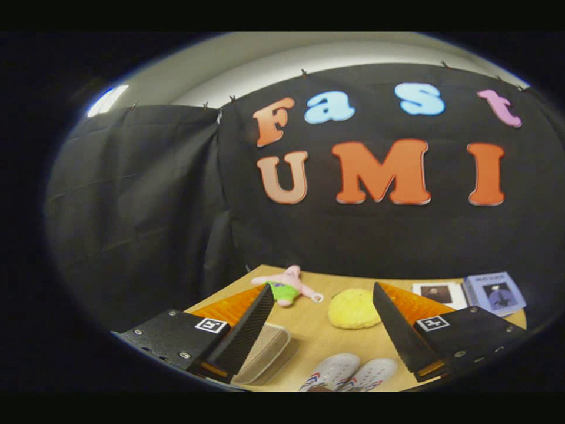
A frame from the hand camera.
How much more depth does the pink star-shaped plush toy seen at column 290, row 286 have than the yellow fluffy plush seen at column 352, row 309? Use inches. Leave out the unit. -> 7.7
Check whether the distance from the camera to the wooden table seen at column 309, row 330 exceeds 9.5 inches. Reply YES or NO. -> YES
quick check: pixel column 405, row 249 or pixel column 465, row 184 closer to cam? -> pixel column 465, row 184
